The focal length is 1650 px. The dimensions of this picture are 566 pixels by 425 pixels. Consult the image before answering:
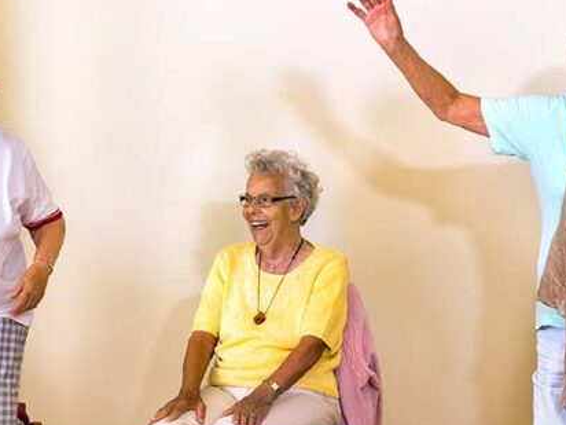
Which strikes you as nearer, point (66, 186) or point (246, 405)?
point (246, 405)

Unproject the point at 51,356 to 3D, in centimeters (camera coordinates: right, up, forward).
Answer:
(-89, -56, 631)

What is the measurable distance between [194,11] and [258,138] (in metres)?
0.54

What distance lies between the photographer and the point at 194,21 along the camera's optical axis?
588cm

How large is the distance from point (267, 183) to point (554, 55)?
1.24 metres

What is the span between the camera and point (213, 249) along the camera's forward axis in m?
5.85

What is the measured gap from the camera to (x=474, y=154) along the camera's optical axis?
524 cm

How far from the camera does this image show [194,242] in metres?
5.89

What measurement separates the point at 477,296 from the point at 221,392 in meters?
1.28

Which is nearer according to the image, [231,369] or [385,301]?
[231,369]

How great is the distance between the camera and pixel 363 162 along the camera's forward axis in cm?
546

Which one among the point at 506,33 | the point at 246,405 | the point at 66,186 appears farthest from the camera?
the point at 66,186

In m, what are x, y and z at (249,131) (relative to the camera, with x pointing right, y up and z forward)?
(-0.12, 0.28, 5.74)

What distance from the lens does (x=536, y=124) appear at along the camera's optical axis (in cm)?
360

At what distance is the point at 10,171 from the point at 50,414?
84.2 inches

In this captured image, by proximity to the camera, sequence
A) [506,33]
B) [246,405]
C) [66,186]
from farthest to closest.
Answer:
[66,186]
[506,33]
[246,405]

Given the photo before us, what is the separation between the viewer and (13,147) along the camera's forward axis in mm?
4470

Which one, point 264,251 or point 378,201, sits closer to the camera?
point 264,251

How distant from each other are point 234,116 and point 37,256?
4.73 ft

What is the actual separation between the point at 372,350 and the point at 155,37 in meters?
1.97

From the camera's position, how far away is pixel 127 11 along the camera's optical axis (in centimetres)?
605

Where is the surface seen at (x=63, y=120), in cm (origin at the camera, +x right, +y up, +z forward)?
(-83, 35, 623)

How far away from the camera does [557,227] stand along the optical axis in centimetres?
352
